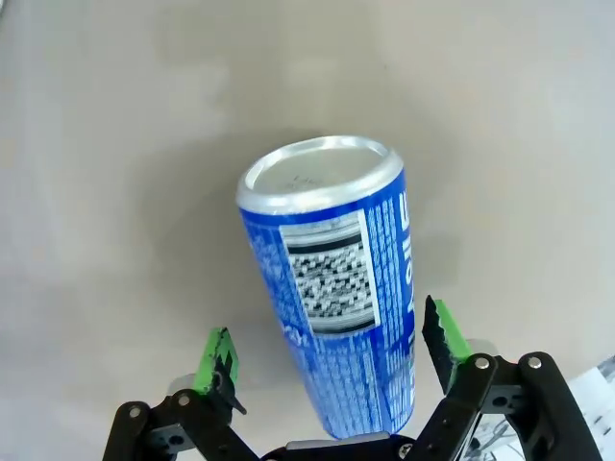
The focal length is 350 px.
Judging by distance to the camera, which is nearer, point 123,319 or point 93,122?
point 93,122

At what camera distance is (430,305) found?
0.476 feet

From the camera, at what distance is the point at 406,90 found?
12.5cm

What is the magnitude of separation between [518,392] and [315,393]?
0.079m

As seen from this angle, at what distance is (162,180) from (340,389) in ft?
0.349

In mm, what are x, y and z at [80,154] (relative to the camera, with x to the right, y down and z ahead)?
(-92, -36, 111)

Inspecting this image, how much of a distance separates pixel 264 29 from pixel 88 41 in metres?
0.067

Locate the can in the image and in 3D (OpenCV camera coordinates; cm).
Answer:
[336,289], at (0.7, 1.3, 10.3)

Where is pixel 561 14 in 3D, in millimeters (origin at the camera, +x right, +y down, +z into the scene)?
(127, -119, 115)

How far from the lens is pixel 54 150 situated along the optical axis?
0.351 feet

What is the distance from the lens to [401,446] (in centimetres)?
7.3

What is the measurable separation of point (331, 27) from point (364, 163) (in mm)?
57

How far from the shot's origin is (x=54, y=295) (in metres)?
0.135

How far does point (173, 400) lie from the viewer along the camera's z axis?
3.67 inches

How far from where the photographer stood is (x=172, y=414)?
89 millimetres

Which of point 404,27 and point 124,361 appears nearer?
point 404,27

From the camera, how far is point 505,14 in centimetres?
11.4

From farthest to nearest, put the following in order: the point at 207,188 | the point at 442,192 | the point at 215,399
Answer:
the point at 442,192, the point at 207,188, the point at 215,399
